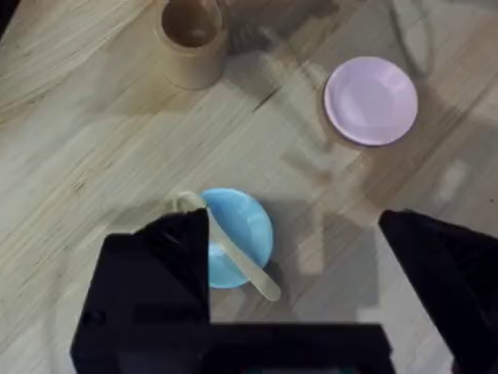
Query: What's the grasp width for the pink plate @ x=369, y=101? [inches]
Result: roughly 3.1 inches
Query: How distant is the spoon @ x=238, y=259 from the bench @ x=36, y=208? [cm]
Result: Somewhere around 17.0 centimetres.
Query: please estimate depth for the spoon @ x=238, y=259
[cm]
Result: 28.9 centimetres from the camera.
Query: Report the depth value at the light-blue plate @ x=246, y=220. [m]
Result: The camera is 0.306 metres from the light-blue plate @ x=246, y=220.
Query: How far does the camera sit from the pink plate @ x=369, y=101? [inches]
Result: It's 12.9 inches away.
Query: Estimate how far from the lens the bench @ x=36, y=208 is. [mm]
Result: Roughly 311 millimetres from the viewpoint.
